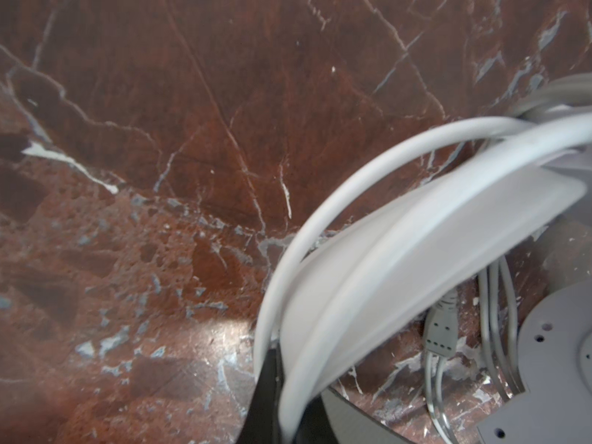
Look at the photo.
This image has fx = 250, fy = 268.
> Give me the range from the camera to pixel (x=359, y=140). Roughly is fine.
10 cm
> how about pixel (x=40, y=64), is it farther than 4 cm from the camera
yes
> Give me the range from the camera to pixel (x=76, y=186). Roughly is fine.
8 cm
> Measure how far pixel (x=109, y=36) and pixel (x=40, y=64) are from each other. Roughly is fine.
2 cm
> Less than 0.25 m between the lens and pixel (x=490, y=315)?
yes
